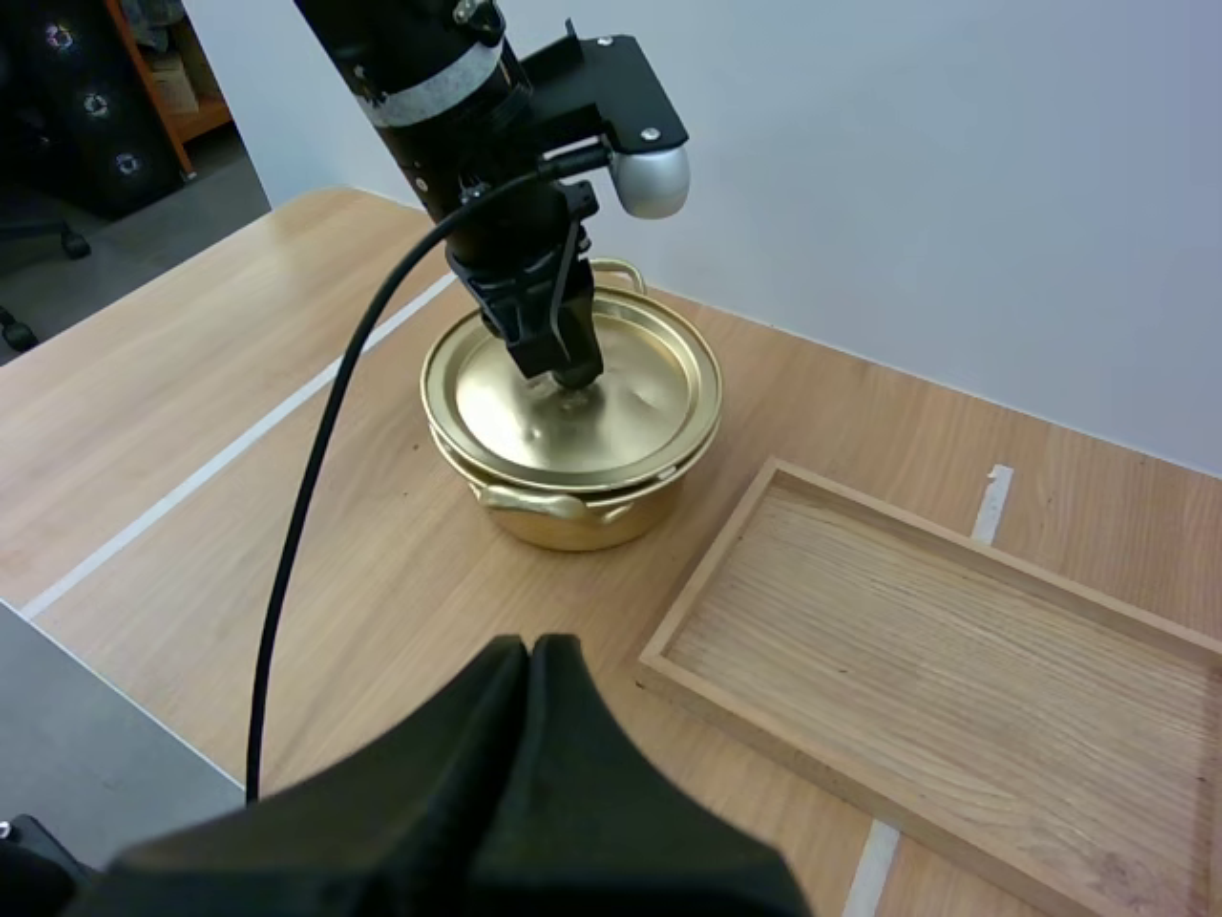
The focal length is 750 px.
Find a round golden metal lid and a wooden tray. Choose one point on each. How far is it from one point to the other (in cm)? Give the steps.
Round golden metal lid: pixel (613, 434), depth ≈ 40.0 cm
Wooden tray: pixel (1012, 715), depth ≈ 35.7 cm
Gap across the image ≈ 23.8 cm
Depth gap = 40.0 - 35.7 = 4.3 cm
Straight-line distance = sqrt(gap across the image^2 + depth gap^2) = sqrt(23.8^2 + 4.3^2) = 24.2 cm
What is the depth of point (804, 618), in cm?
39.5
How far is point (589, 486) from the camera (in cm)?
37.0
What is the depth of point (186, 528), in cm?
45.1
